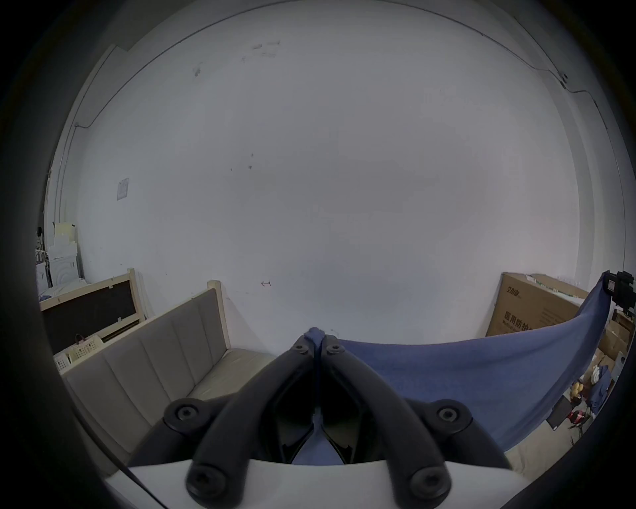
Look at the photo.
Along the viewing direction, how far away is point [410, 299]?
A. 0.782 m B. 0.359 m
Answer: A
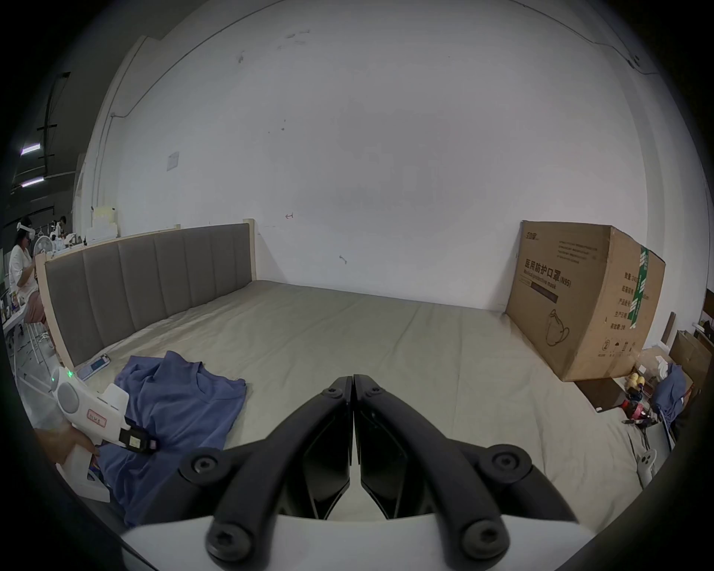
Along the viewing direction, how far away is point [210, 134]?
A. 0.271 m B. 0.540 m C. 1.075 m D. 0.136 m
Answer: C
